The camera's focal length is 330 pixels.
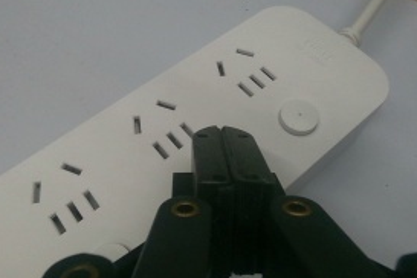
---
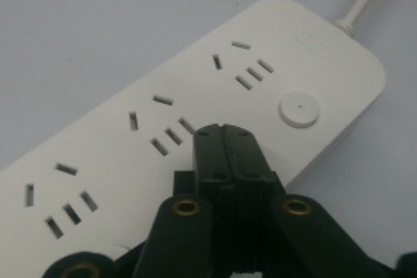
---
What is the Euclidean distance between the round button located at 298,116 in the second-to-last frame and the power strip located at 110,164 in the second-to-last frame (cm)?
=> 7
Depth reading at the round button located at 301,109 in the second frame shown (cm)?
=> 12
